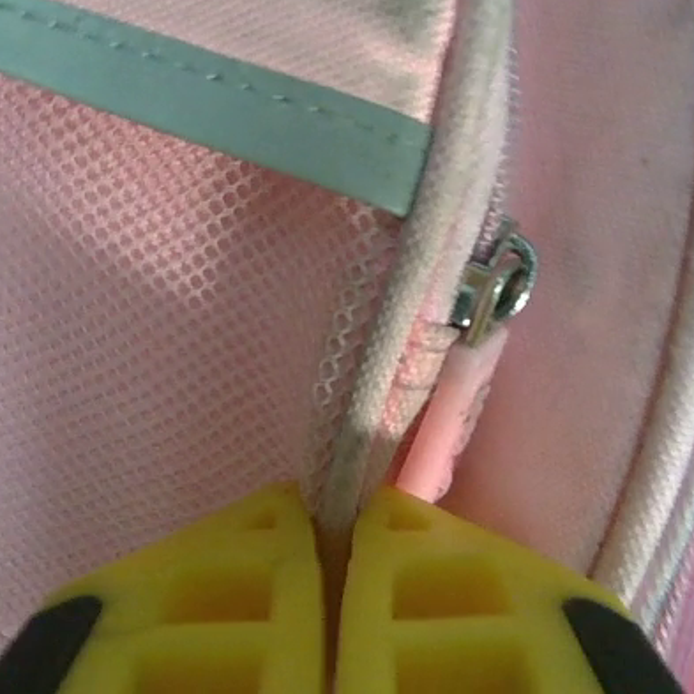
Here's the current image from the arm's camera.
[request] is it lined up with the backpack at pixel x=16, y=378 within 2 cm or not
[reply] no
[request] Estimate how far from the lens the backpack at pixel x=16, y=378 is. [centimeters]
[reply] I'd estimate 9.9 cm.
